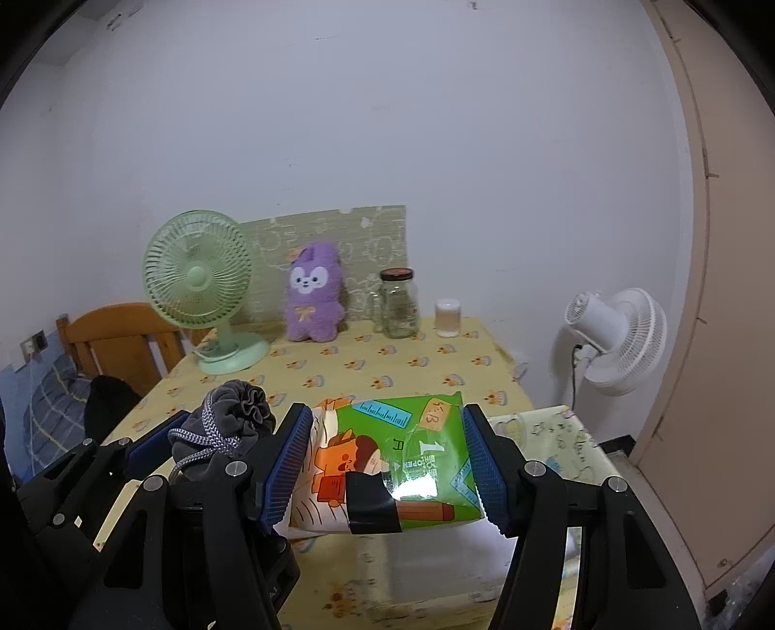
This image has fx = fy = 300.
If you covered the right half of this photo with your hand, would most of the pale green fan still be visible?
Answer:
Yes.
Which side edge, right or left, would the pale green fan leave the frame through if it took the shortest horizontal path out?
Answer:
Left.
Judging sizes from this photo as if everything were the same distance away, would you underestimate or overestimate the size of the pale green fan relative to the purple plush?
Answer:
Overestimate.
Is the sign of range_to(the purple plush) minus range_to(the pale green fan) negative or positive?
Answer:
Positive.
